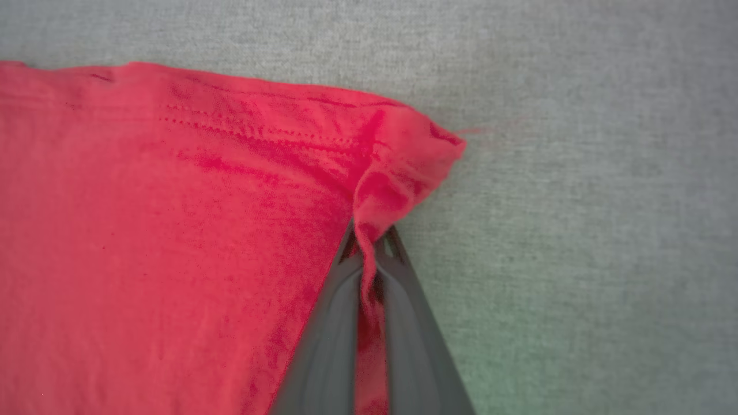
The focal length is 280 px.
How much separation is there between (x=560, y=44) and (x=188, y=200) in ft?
0.500

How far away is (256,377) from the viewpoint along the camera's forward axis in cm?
9.8

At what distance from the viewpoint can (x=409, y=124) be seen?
98mm

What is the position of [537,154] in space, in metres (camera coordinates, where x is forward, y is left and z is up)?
(0.100, -0.061, 0.018)

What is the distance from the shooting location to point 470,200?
0.101 meters

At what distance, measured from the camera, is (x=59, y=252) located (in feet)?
0.346

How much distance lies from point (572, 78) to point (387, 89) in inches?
2.72

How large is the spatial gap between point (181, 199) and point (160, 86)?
0.044m

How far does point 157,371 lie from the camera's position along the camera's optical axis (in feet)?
0.331

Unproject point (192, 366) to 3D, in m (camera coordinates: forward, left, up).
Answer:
(0.100, 0.064, -0.060)

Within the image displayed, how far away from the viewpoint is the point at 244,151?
105 mm

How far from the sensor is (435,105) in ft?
0.337

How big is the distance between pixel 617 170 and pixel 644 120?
0.022 metres

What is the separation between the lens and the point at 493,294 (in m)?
0.100
